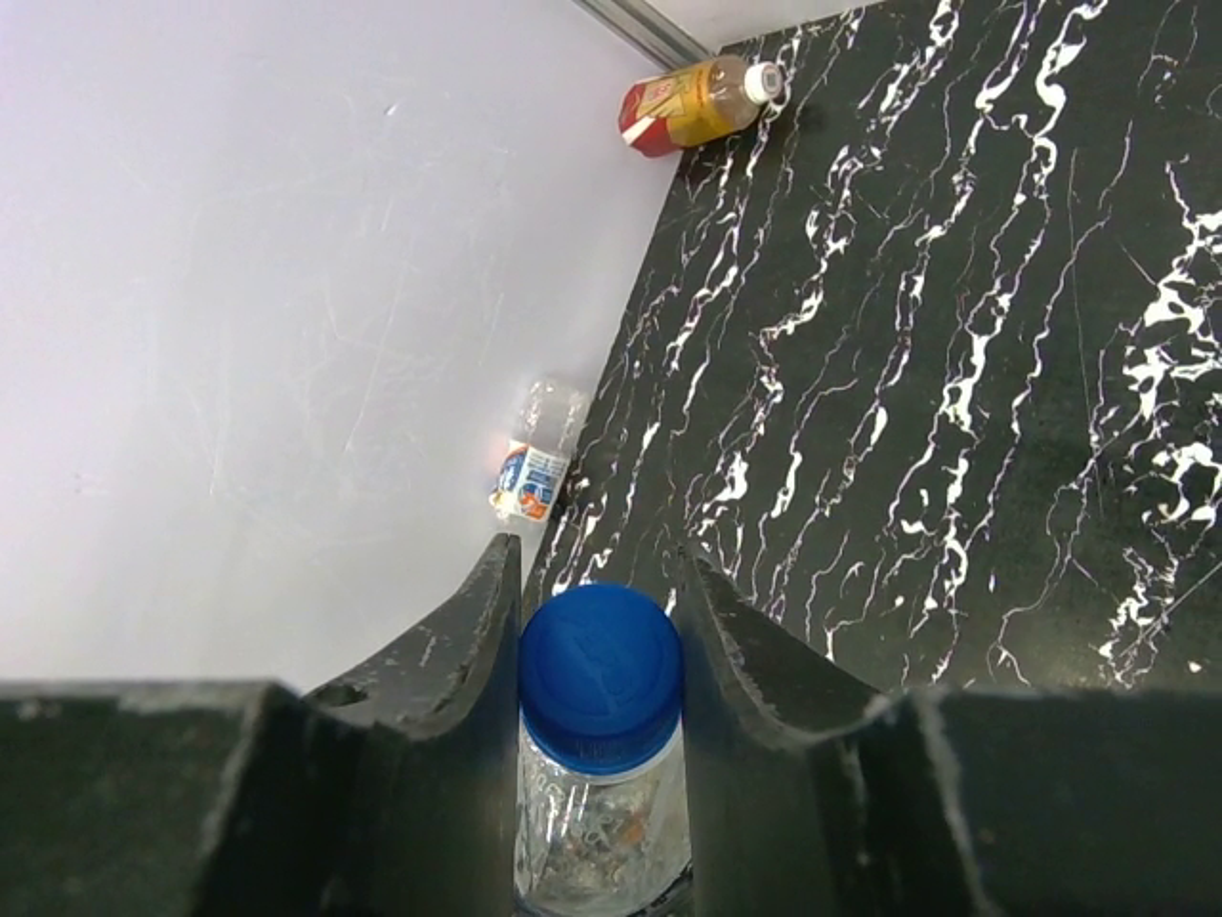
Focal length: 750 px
In a top-to-bottom list of what's in the photo, would the blue cap at (600, 658) be placed after the white cap at (766, 81)?
a. no b. yes
b
If the gripper always grabs whichever remaining object is closest to the camera, would it grab the white cap at (766, 81) earlier than the blue cap at (600, 658)?
a. no b. yes
a
For a loop over y counting down from height-1 in top-left-origin pixel coordinates, which is reached first, the white cap at (766, 81) or the blue cap at (600, 658)?
a. the blue cap b. the white cap
a
